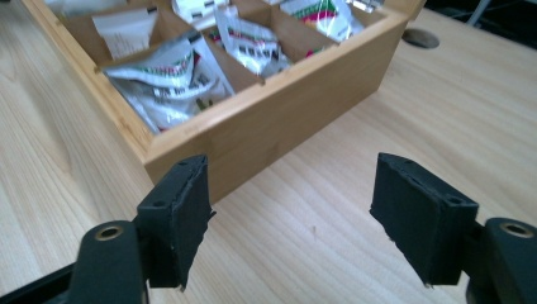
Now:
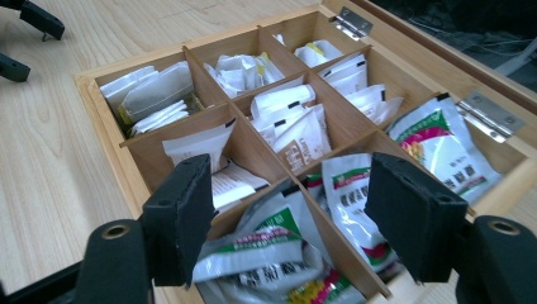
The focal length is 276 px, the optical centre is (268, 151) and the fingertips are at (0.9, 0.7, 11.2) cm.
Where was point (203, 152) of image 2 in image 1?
[131, 35]
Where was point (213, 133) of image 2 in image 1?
[138, 17]
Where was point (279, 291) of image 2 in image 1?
[185, 100]
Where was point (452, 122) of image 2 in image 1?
[339, 5]
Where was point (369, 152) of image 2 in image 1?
[270, 29]
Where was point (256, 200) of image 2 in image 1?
[166, 42]
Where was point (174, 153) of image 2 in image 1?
[105, 33]
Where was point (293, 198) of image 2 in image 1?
[198, 45]
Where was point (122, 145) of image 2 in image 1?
[58, 23]
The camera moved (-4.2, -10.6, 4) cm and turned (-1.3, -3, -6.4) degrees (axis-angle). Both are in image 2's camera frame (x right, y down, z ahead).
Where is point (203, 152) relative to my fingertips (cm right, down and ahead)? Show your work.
Same point in image 1: (131, 35)
Lens distortion: small
With the camera's turn undone = (131, 35) rotated by (1.3, 3, 6.4) degrees = (161, 17)
Disparity in y = 17 - 152 = -135 px
Pixels from centre = 17 - 151 = -134 px
Depth = (focal length * move down - pixels from centre * move ahead) / disparity = (276 * (-10.6) - (-134) * 4) / (-135) = (-2925.6 - (-536)) / (-135) = -2389.6 / (-135) = 17.7 cm
Right of the camera = (x - centre x) * depth / focal length = (203 - 268) * 17.7 / 276 = -4.2 cm
Down from the camera = (y - centre y) * depth / focal length = (152 - 151) * 17.7 / 276 = 0.1 cm
Offset = (right, down, depth) - fingertips = (-4.2, 0.1, 17.7) - (0.9, 0.7, 11.2) = (-5.1, -0.6, 6.5) cm
Between the fingers? no
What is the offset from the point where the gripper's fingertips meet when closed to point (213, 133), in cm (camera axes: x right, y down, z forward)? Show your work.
Same point in image 1: (138, 17)
Lens distortion: small
With the camera's turn undone = (138, 17) rotated by (1.3, 3, 6.4) degrees = (170, -1)
Disparity in y = -1 - 133 = -134 px
Pixels from centre = -1 - 151 = -152 px
Depth = (focal length * move down - pixels from centre * move ahead) / disparity = (276 * (-10.6) - (-152) * 4) / (-134) = (-2925.6 - (-608)) / (-134) = -2317.6 / (-134) = 17.3 cm
Right of the camera = (x - centre x) * depth / focal length = (213 - 268) * 17.3 / 276 = -3.4 cm
Down from the camera = (y - centre y) * depth / focal length = (133 - 151) * 17.3 / 276 = -1.1 cm
Offset = (right, down, depth) - fingertips = (-3.4, -1.1, 17.3) - (0.9, 0.7, 11.2) = (-4.3, -1.8, 6.1) cm
Between the fingers? no
